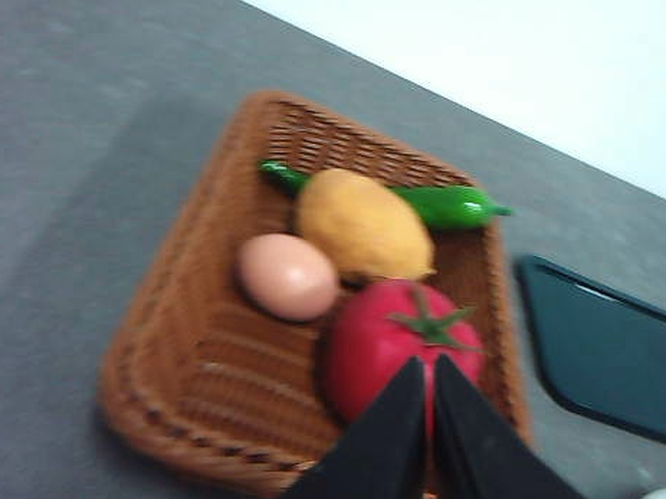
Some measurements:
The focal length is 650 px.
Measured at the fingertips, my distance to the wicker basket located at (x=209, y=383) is 23.3 centimeters.
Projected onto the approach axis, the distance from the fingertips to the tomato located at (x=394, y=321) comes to 17.5 centimeters.
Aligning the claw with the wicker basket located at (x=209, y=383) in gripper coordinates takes 10.9 centimeters to the left and 11.8 centimeters down.
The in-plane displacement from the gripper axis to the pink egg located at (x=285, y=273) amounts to 7.9 centimeters to the left and 8.2 centimeters down.
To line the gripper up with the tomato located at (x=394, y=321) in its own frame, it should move 1.8 centimeters to the left and 8.8 centimeters down.
